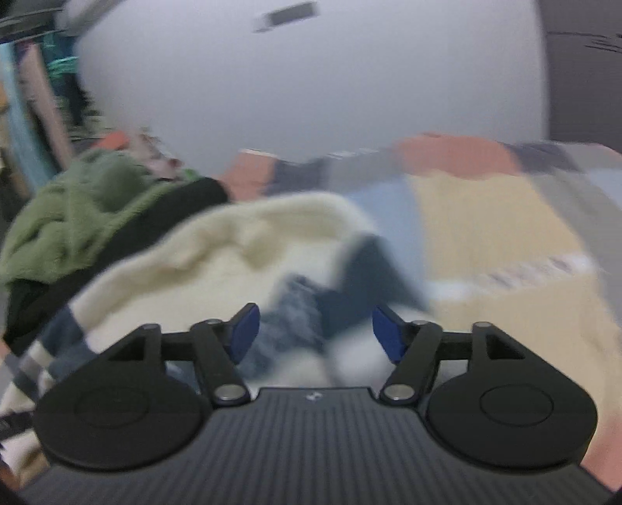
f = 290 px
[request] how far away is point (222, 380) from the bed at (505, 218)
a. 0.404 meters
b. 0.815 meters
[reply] a.
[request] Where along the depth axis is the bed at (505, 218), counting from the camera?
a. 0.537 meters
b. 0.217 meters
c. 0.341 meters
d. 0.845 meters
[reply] c.
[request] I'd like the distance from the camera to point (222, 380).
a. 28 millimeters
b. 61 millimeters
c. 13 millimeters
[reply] b.
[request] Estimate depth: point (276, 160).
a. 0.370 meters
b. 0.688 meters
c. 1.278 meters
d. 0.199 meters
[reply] b.
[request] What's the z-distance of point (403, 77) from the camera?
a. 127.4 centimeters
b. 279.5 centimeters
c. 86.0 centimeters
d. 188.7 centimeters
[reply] a.
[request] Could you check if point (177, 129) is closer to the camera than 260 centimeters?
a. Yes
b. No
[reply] a.
